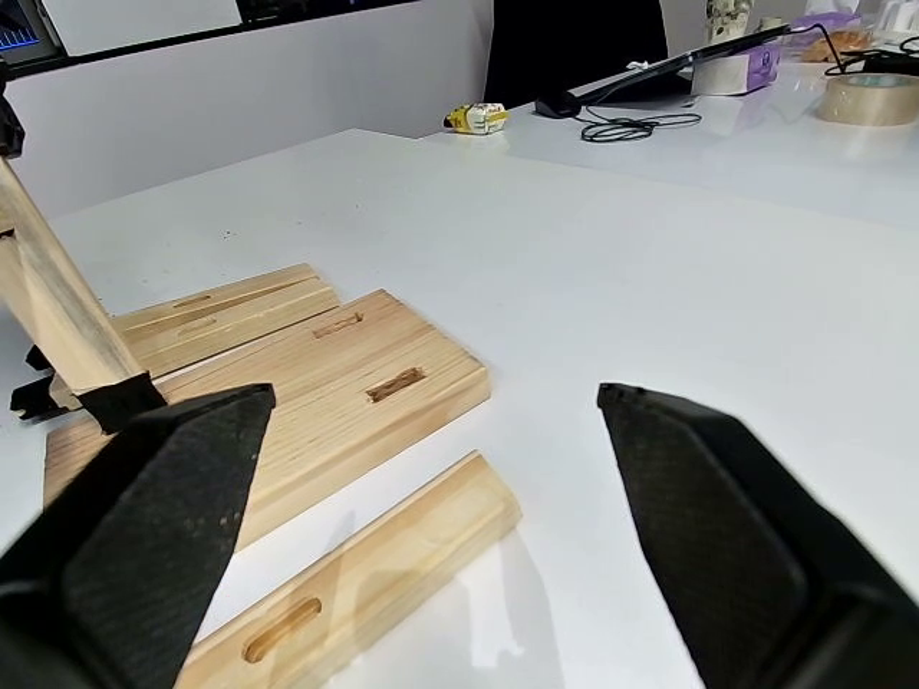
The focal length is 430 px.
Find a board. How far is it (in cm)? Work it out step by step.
Location: (333, 610)
Edges: (322, 558), (378, 638)
Size in the image = sqrt((378 - 322)^2 + (638 - 558)^2) = 98 px
Real size ≈ 3.8 cm
Depth = focal length * real size / size in the image = 430 * 3.8 / 98 = 16.7 cm
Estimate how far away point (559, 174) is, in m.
0.567
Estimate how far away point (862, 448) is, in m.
0.208
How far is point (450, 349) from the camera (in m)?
0.276
